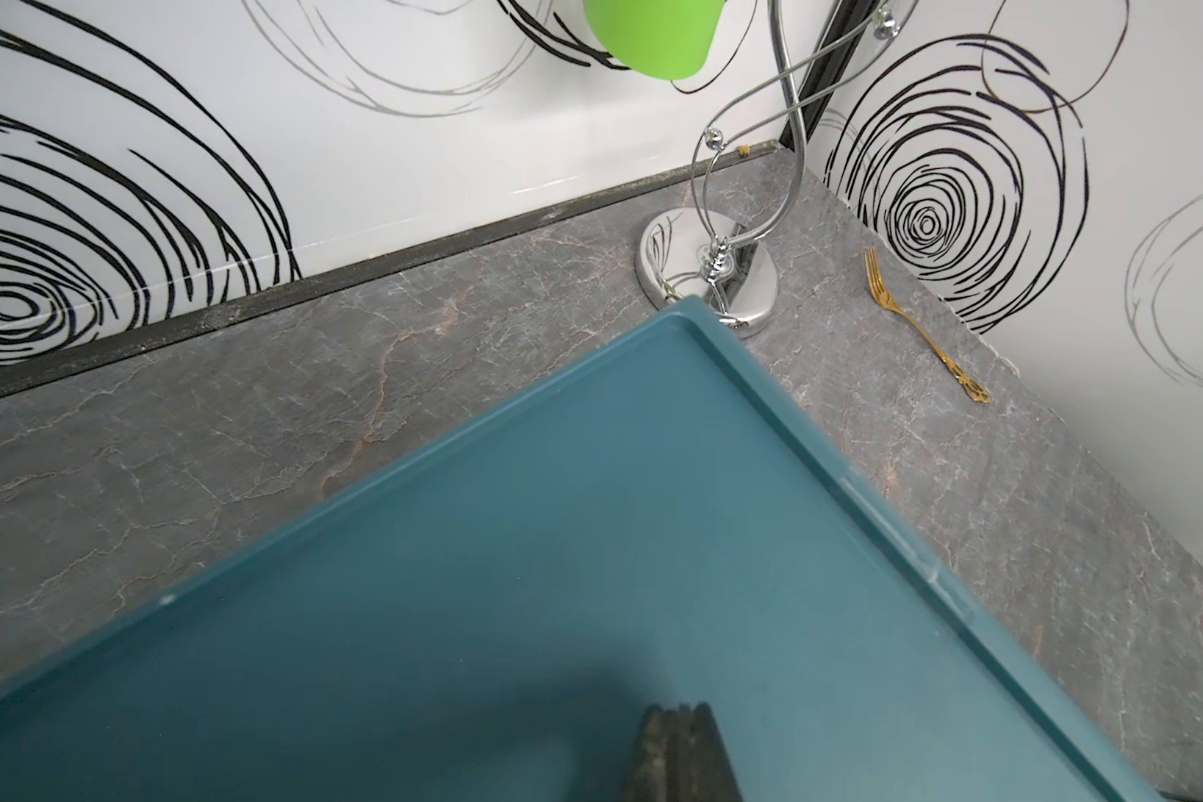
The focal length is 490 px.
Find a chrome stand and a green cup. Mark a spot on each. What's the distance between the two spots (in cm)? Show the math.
Chrome stand: at (702, 255), depth ~ 48.2 cm
Green cup: at (658, 34), depth ~ 28.8 cm
Difference in the image plane ~ 6.3 cm
Depth difference = 48.2 - 28.8 = 19.4 cm
Distance = sqrt(difference in the image plane**2 + depth difference**2) = sqrt(6.3**2 + 19.4**2) = 20.4 cm
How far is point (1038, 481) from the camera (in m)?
0.504
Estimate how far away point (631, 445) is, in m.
0.125
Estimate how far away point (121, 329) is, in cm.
33.1
